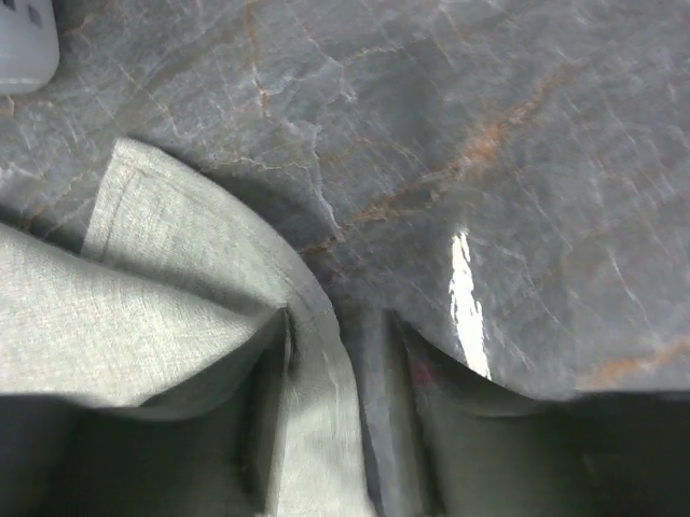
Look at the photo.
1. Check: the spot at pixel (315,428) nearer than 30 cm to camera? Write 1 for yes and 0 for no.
1
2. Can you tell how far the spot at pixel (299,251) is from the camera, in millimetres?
I'd say 170 mm.
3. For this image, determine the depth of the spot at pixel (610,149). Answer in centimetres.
Somewhere near 14.8 cm.
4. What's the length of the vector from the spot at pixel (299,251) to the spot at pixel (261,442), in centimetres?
Around 9.1 cm, point to point.
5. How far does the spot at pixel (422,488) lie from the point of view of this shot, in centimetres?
Around 8.0 cm.
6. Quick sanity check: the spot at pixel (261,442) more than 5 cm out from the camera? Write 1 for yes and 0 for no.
1
